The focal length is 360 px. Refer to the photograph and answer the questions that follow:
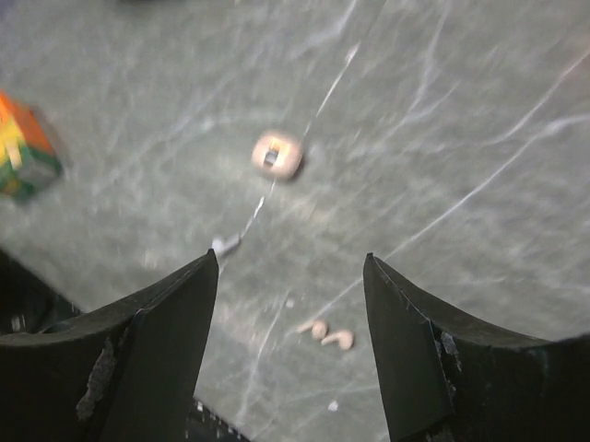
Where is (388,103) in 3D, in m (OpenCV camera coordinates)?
(0.098, -0.130, 0.408)

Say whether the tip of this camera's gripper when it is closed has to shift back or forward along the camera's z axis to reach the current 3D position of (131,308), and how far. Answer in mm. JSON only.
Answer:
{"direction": "back", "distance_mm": 61}

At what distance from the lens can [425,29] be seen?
0.420 metres

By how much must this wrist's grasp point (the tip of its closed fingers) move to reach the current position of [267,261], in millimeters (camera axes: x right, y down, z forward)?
(-31, 27, 243)

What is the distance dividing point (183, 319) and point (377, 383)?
11.57 inches

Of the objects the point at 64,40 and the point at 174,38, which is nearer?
the point at 174,38

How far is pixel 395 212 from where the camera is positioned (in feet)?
1.251

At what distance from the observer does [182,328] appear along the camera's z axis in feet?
0.354

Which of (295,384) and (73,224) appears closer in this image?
(295,384)

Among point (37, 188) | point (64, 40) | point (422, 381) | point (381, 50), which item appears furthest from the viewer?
point (64, 40)

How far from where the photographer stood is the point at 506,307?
34.5 cm

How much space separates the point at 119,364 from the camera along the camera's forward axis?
0.237 feet

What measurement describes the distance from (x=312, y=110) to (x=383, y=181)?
11.8 centimetres

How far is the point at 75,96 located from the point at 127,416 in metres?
0.528

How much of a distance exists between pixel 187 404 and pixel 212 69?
16.88 inches

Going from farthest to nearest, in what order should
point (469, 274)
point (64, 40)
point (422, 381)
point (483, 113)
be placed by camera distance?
point (64, 40) → point (483, 113) → point (469, 274) → point (422, 381)

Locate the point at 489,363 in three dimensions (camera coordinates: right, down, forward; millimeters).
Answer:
(25, 19, 48)

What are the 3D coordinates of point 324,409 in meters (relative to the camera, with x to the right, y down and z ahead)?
(0.023, 0.186, 0.352)

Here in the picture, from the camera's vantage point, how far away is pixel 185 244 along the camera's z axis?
0.411m

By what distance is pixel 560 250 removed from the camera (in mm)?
348

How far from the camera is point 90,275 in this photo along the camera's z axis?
16.61 inches

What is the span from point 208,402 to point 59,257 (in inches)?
9.91

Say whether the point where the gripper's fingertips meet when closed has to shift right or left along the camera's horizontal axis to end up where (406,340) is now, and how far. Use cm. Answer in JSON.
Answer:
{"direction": "right", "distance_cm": 3.1}

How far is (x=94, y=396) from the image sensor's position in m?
0.064

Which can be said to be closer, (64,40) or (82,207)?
(82,207)

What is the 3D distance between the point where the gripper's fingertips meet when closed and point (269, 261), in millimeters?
246

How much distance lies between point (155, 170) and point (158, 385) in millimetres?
388
